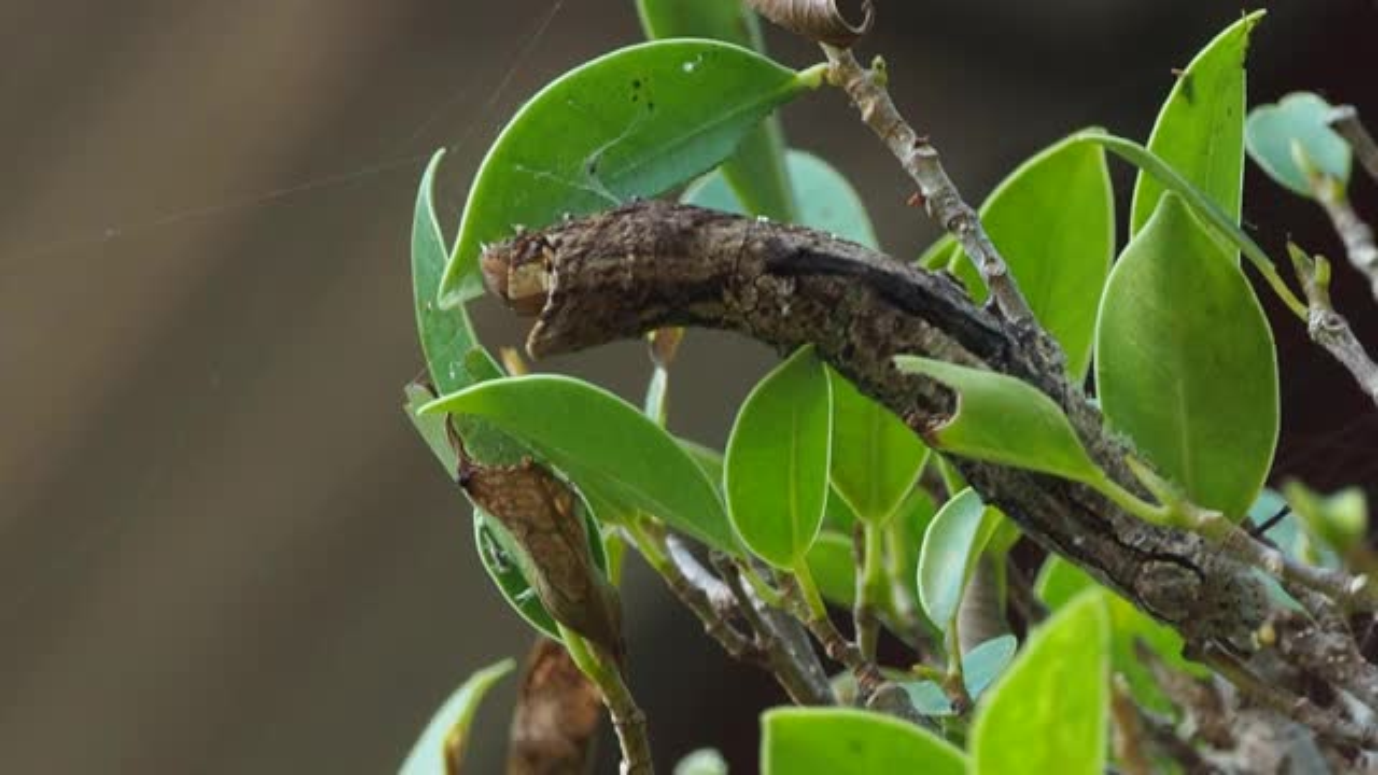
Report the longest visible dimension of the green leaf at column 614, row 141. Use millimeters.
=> approx. 54mm
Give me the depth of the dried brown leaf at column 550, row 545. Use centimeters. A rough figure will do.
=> approx. 29cm
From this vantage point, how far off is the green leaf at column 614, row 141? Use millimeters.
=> approx. 309mm
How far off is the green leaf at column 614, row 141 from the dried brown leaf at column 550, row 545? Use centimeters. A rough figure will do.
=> approx. 5cm
